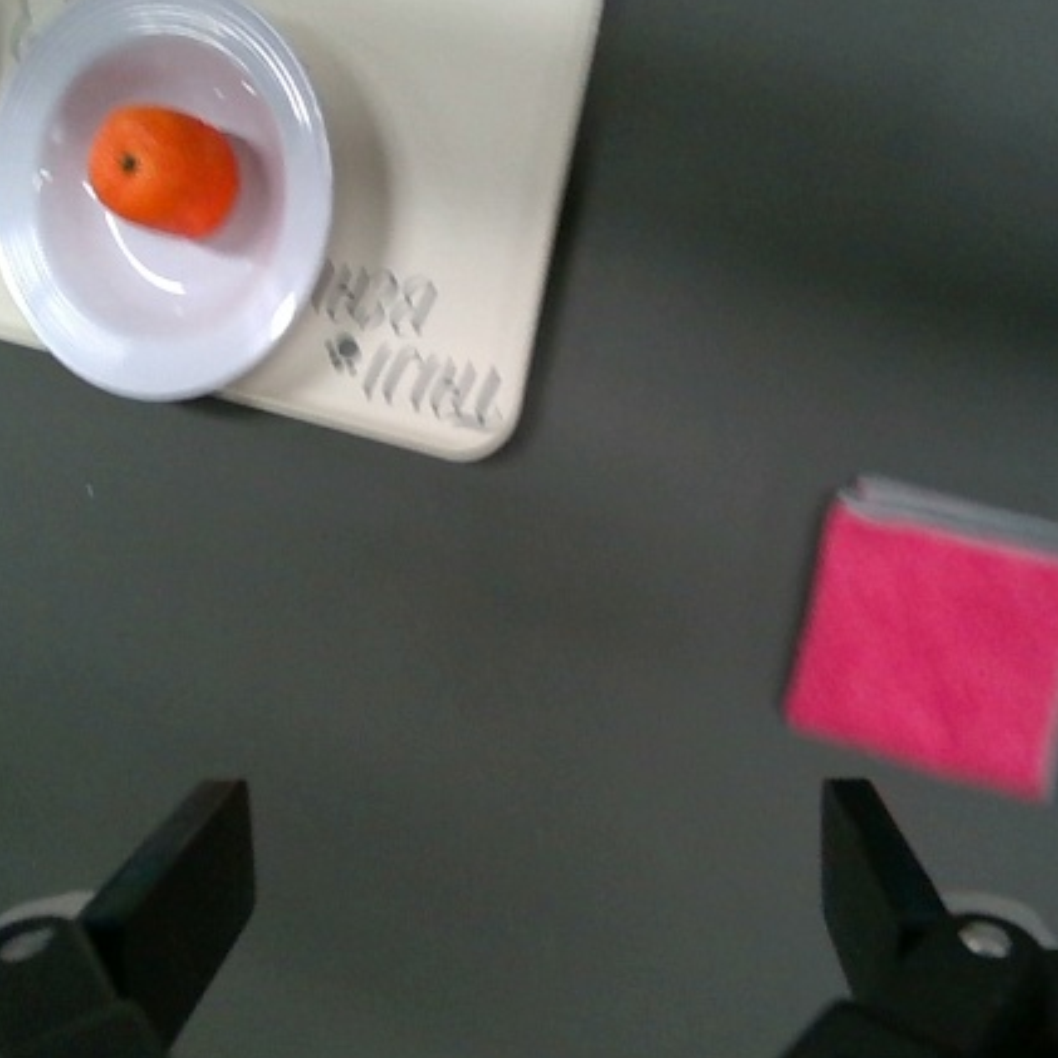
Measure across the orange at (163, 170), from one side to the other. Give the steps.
True size: about 5.9 cm
Edge pixels: (148, 223), (181, 113)
Size in pixels = sqrt((181 - 148)^2 + (223 - 113)^2) = 115 px
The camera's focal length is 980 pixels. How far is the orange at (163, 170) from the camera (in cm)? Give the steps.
Depth = focal length * true size / size in pixels = 980 * 5.9 / 115 = 50.3 cm
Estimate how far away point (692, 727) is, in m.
0.500
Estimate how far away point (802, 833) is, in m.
0.489
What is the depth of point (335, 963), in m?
0.574
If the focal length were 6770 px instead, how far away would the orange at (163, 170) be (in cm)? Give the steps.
Depth = focal length * true size / size in pixels = 6770 * 5.9 / 115 = 347.3 cm
